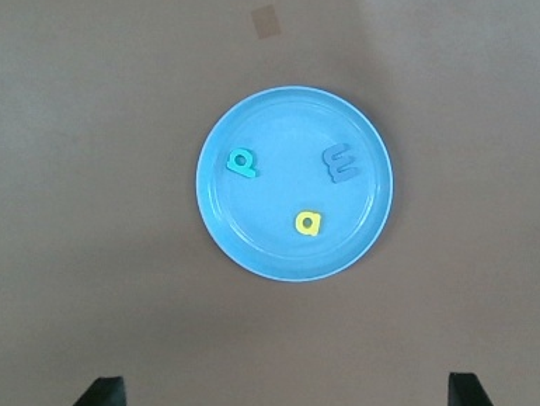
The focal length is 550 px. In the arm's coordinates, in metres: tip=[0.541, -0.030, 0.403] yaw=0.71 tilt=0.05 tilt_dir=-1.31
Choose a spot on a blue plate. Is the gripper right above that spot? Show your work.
Blue plate: at (293, 179)
Going straight down, the gripper lands at: (324, 185)
Error right in the picture ≈ -0.031 m
Error up in the picture ≈ 0.007 m
Picture right, in the arm's axes = (cos(yaw), sin(yaw)) = (cos(0.71), sin(0.71)) = (0.758, 0.652)
Picture up, in the arm's axes = (-sin(yaw), cos(yaw)) = (-0.652, 0.758)
Move = error right * picture right + error up * picture up = -0.031 * (0.758, 0.652) + 0.007 * (-0.652, 0.758) = (-0.028, -0.015) m
New position = tip + move = (0.541, -0.030) + (-0.028, -0.015) = (0.513, -0.045) m
Distance to move = sqrt((-0.028)^2 + (-0.015)^2) = 0.032 m
Lined up (within 0.02 m)? 0.032 >= 0.02, so no
